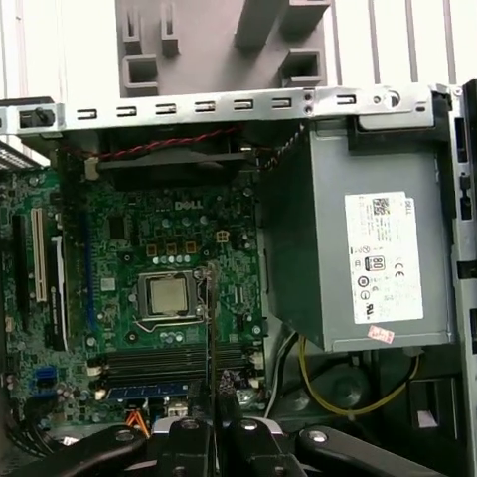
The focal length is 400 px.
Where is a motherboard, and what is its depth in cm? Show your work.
Pixel: (111, 283)
Edge pixels: (4, 300), (260, 290)
Apparent size = sqrt((260 - 4)**2 + (300 - 290)**2) = 256 px
Real size ~ 24.3 cm
Distance from the camera = focal length * real size / apparent size = 400 * 24.3 / 256 = 38.0 cm
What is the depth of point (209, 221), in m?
0.373
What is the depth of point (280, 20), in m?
0.381
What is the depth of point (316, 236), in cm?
23.8
